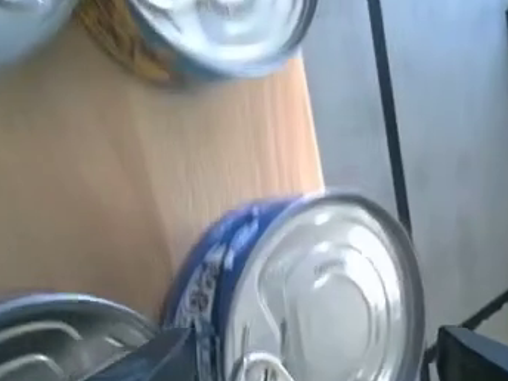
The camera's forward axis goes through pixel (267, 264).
Question: Quick one: the lid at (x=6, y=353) relative to the gripper fingertips, in inches, axes x right, y up, z backward?
Answer: (-3.6, -0.3, -1.3)

